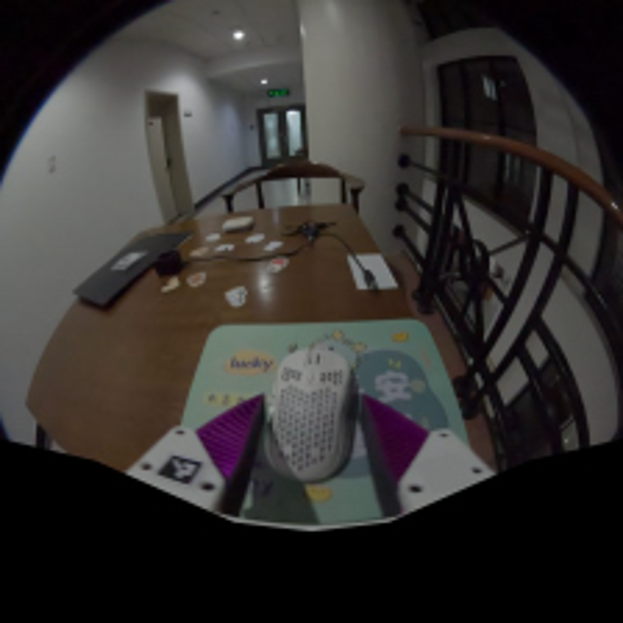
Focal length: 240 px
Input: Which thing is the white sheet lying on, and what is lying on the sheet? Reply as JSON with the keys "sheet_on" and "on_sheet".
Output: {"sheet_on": "wooden table", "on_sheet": "end of a black cable"}
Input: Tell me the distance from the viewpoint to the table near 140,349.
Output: 26.2 cm
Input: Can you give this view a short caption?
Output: Gripping a mouse at a hallway table
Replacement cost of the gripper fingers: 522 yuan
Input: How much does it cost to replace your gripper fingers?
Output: 522 yuan
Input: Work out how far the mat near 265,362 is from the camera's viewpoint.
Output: 24.5 cm
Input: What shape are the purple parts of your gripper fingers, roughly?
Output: Roughly triangular
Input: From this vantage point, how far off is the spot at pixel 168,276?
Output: 39.6 cm
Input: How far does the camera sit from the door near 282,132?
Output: 529.1 cm
